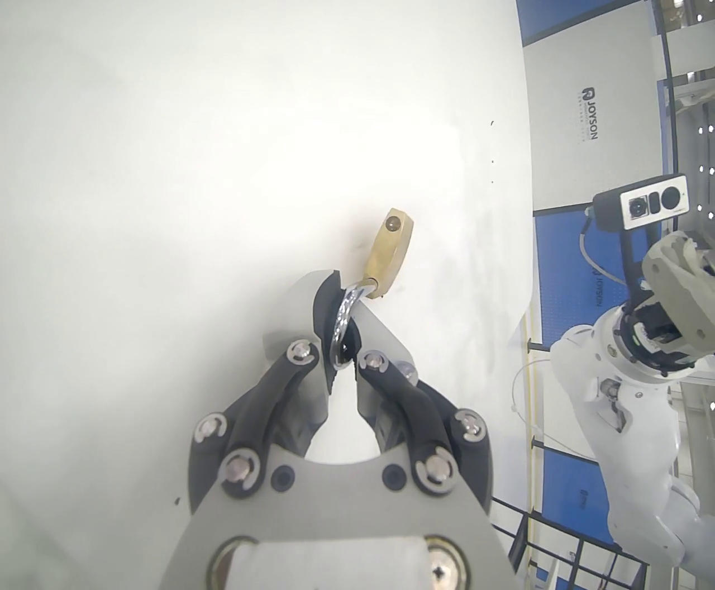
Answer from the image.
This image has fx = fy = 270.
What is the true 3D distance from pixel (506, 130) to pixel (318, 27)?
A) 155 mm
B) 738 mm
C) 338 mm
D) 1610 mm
C

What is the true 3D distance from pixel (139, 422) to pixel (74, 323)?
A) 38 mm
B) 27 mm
A

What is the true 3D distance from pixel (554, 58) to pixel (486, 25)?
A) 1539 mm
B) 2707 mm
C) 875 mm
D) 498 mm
B

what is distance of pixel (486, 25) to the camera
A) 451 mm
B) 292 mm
B

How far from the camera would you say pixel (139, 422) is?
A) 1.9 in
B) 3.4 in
B

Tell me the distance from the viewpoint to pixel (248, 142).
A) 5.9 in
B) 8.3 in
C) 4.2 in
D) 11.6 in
C

